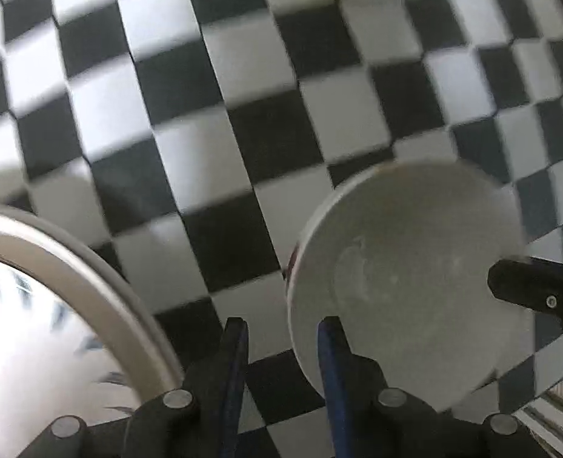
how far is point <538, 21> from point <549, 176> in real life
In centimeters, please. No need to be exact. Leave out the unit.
12
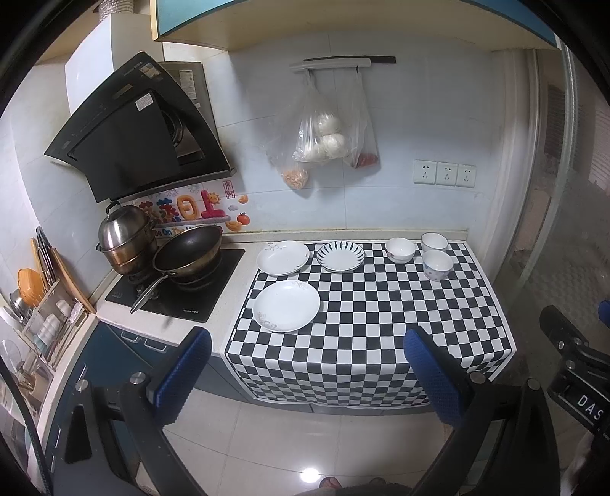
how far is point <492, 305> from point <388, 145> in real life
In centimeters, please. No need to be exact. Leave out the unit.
66
